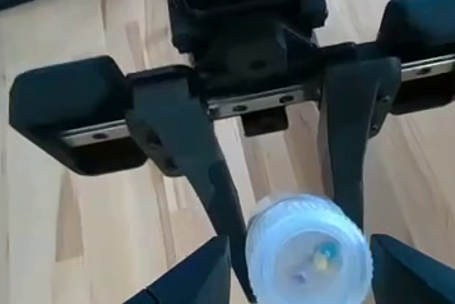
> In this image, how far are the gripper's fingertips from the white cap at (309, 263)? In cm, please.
0.4
